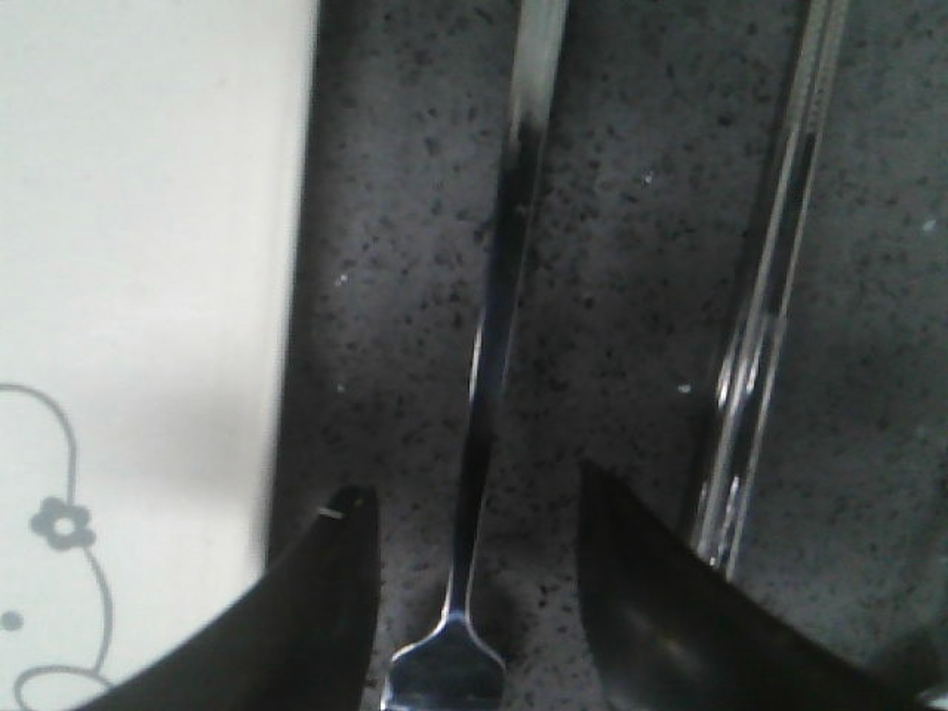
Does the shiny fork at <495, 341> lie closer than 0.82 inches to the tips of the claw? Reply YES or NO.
NO

